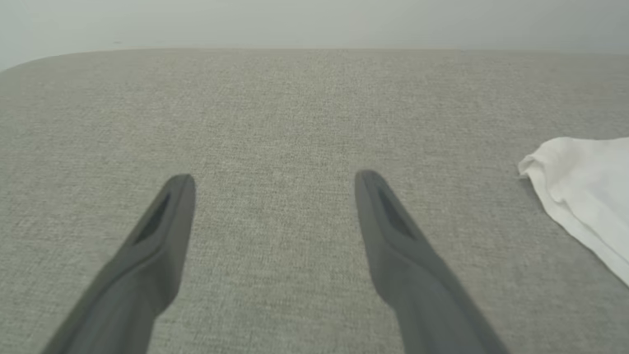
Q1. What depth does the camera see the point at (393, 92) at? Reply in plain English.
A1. Close to 28.3 cm.

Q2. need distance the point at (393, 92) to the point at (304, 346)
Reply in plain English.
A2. ~19.2 cm

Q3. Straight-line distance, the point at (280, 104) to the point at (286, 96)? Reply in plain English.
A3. About 1.4 cm, straight-line.

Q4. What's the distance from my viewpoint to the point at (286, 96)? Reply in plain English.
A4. Roughly 28.5 cm from the viewpoint.

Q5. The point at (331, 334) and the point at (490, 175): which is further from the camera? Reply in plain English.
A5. The point at (490, 175).

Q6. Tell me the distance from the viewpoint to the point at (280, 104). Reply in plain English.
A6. Roughly 27.3 cm.

